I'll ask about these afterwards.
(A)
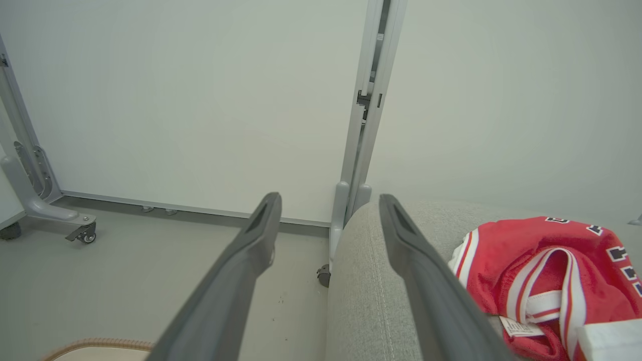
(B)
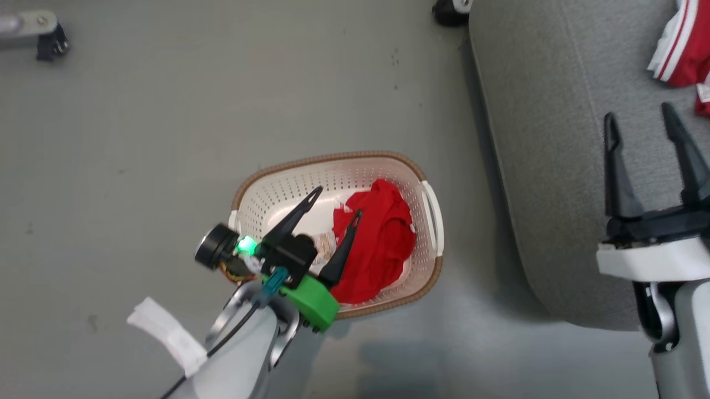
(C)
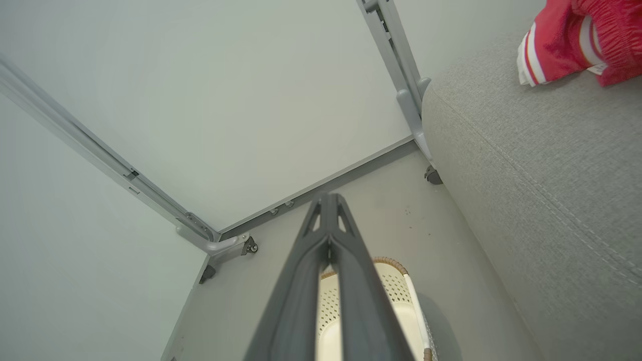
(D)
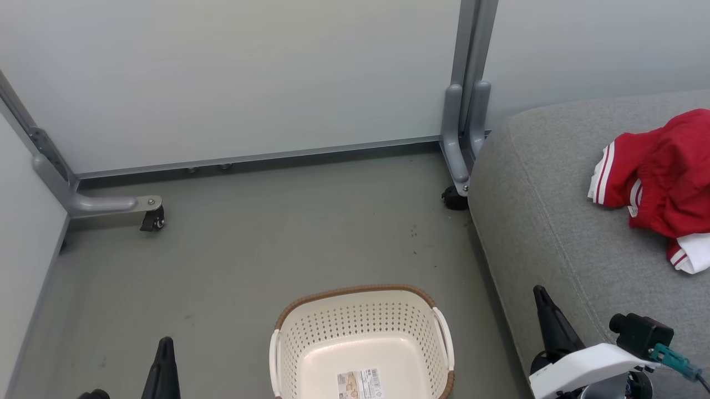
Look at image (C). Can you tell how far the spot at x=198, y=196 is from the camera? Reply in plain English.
The depth is 39.4 inches.
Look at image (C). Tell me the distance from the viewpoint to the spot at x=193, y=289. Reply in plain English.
Close to 35.4 inches.
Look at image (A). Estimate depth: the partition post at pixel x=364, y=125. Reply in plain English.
I'd say 26.5 inches.
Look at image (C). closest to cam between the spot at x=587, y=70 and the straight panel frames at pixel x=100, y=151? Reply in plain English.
That's the spot at x=587, y=70.
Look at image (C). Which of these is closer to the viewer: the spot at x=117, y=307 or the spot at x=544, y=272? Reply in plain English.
The spot at x=544, y=272 sits closer.
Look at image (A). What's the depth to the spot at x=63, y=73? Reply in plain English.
Roughly 24.9 inches.
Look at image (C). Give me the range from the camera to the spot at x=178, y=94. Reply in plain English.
I'd estimate 30.0 inches.
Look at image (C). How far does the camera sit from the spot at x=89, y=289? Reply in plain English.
That's 25.3 inches.
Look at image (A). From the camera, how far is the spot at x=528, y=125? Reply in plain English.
The camera is 25.0 inches from the spot at x=528, y=125.
